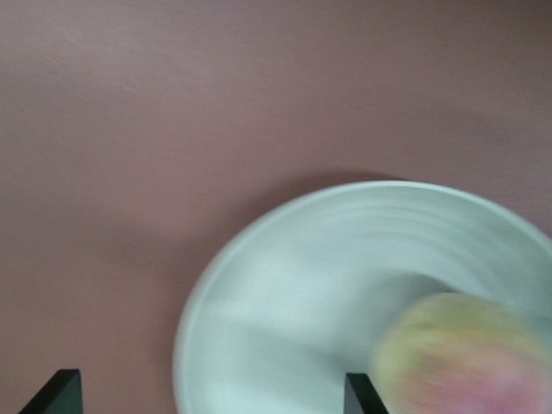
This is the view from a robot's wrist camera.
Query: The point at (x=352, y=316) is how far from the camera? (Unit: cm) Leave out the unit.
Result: 26.0
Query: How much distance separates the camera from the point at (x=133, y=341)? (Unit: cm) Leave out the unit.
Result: 27.4
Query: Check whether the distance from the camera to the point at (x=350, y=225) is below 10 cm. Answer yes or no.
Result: no
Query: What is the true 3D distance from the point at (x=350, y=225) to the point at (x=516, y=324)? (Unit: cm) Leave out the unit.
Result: 9.1
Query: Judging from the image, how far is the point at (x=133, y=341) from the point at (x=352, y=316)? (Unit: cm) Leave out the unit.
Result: 13.7
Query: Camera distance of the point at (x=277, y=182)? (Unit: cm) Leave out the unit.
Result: 25.6
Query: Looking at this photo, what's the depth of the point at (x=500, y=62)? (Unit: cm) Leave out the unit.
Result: 24.2
